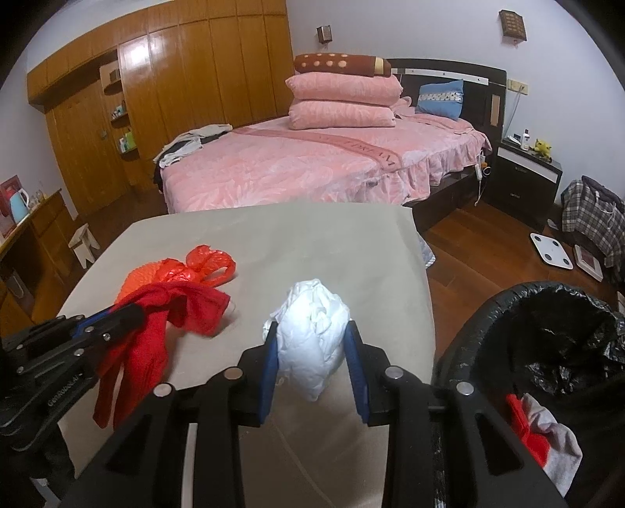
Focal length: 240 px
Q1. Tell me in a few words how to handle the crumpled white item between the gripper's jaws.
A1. Squeeze gently and lift slowly

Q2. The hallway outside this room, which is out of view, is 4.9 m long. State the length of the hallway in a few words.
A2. 4.9 m

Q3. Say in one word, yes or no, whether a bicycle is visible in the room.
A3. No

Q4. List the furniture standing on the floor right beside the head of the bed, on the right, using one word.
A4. Nightstand

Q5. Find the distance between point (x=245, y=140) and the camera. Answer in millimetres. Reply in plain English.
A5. Estimated at 1155 mm.

